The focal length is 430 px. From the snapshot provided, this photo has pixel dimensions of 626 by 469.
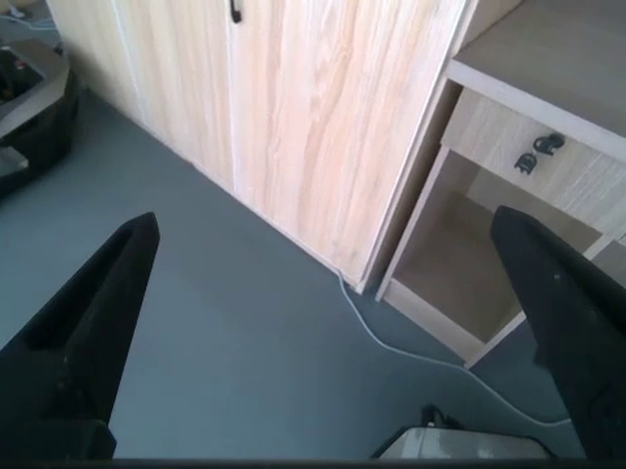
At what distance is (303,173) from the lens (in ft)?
3.04

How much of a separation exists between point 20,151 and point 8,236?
0.763 feet

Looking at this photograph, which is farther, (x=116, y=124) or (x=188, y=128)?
(x=116, y=124)

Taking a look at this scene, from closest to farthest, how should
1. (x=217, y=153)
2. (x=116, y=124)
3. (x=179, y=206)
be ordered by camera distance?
(x=217, y=153) < (x=179, y=206) < (x=116, y=124)

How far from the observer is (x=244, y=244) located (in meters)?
1.19

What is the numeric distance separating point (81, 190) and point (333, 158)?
823 mm

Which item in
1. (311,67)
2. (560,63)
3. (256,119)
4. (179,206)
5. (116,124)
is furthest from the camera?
(116,124)

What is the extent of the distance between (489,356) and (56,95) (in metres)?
1.32

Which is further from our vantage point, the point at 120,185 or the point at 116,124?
the point at 116,124

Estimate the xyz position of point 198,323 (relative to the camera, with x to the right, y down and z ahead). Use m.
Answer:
(-0.281, 0.219, 1.029)

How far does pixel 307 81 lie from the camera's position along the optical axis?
76.7cm

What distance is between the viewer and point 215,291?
108.9 cm

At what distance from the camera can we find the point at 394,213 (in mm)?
853

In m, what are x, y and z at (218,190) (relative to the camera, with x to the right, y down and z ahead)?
(-0.289, -0.130, 1.288)

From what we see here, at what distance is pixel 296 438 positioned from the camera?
90.2cm

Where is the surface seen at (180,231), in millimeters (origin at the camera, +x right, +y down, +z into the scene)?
(-375, -8, 1187)

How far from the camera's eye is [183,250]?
3.769 ft

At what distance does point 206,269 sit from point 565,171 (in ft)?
2.71

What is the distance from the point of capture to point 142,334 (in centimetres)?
98.8

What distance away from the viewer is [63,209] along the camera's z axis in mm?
1185

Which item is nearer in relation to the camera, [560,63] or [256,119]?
[560,63]

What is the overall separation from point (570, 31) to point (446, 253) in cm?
54.3

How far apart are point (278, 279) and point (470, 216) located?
0.53m
